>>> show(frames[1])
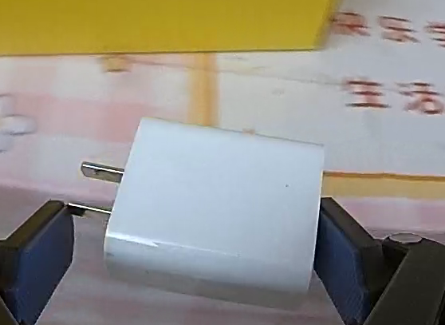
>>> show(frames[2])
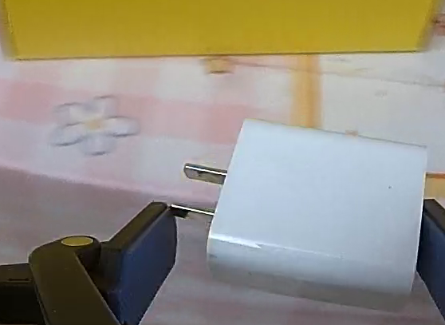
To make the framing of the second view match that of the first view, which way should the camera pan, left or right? right
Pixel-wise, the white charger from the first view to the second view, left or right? right
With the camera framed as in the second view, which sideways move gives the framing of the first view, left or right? right
